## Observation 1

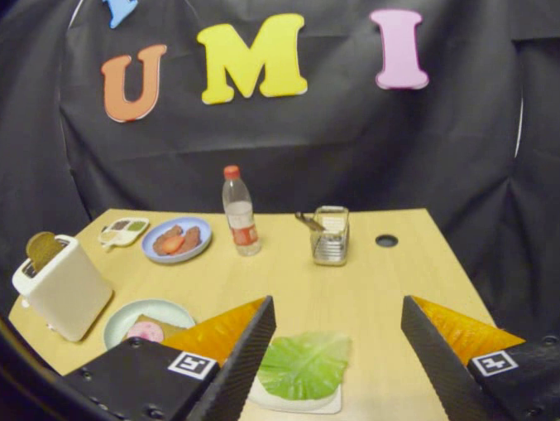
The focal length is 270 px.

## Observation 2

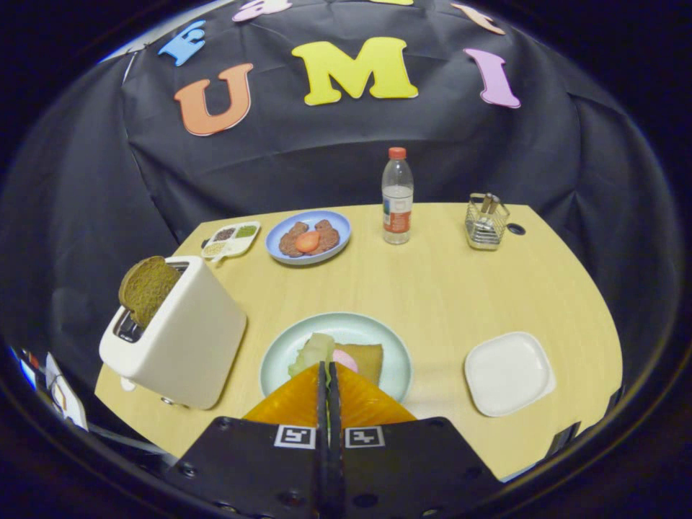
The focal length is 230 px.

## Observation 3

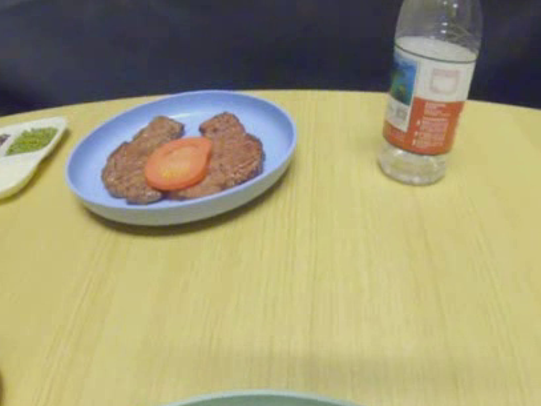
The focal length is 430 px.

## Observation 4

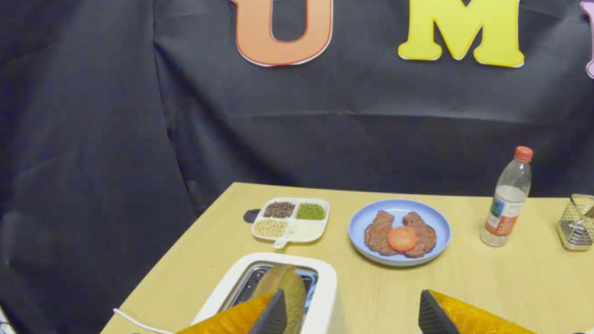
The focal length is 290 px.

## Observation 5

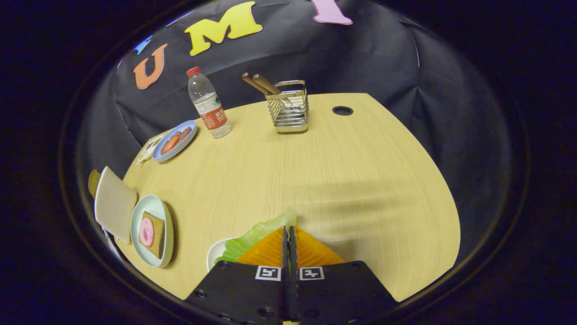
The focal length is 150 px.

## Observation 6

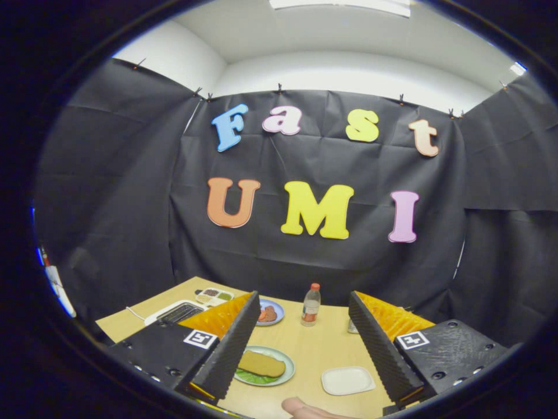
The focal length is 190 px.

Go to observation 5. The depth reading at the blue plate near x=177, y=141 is 37 cm.
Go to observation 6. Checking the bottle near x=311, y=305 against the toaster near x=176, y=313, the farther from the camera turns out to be the bottle.
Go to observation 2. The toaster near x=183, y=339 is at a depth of 21 cm.
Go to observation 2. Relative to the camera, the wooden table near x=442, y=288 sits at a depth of 40 cm.
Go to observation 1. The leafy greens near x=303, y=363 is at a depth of 33 cm.
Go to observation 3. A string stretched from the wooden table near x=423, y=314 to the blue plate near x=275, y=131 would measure 25 cm.
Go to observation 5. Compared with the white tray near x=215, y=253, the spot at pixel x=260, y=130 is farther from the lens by 20 cm.
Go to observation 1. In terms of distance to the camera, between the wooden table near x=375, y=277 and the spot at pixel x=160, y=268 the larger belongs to the spot at pixel x=160, y=268.
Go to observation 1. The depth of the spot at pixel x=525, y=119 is 51 cm.
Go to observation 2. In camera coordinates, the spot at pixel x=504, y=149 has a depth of 59 cm.
